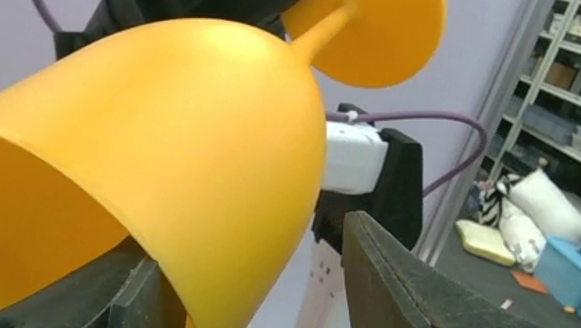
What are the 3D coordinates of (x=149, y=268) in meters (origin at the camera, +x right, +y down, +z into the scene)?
(-0.024, 0.018, 0.102)

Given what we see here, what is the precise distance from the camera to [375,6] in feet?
0.79

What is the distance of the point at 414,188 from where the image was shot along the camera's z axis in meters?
0.52

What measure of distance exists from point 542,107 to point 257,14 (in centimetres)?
513.1

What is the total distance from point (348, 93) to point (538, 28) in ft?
0.96

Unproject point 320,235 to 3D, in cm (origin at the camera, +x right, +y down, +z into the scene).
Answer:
(2.7, 6.7, 57.4)

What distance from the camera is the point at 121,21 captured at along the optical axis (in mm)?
308

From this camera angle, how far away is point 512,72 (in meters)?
0.89

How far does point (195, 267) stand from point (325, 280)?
465mm

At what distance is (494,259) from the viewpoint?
163.70 inches

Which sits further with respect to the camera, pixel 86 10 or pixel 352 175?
pixel 86 10

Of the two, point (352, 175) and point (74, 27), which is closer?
point (352, 175)

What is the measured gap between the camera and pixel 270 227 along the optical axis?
142 mm

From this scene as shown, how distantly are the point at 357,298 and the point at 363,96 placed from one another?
76.1 centimetres

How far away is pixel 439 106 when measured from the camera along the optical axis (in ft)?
2.97

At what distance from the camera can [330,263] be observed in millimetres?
568

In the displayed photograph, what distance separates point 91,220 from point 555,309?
159.17 inches

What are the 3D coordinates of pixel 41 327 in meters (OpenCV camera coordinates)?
(-0.031, 0.020, 0.074)

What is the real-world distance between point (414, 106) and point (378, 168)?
419 millimetres

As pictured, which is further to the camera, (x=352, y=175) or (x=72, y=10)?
(x=72, y=10)

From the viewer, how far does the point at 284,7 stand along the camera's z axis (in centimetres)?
24.8
